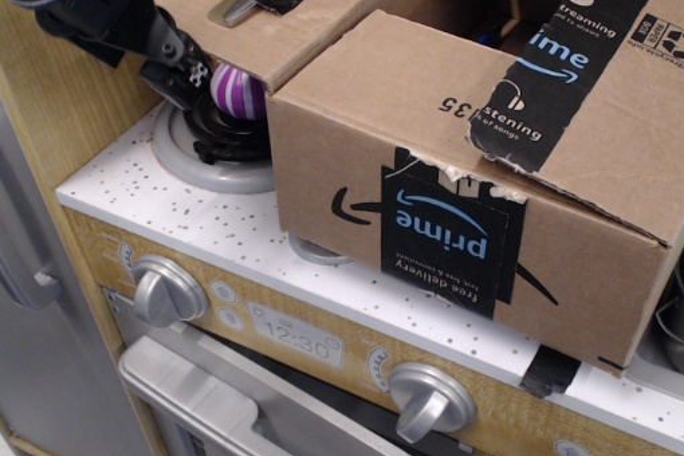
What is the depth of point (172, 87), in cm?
39.6
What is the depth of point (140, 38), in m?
0.376
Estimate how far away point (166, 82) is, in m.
0.390
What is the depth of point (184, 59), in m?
0.380
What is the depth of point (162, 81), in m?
0.387
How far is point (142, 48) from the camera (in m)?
0.374
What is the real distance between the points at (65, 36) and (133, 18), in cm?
5.4
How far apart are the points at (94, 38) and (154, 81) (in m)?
0.032
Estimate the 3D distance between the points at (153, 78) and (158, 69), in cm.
0.5
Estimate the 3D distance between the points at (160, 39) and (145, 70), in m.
0.025
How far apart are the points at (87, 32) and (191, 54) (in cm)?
4.7
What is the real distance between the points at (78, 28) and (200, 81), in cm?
5.9
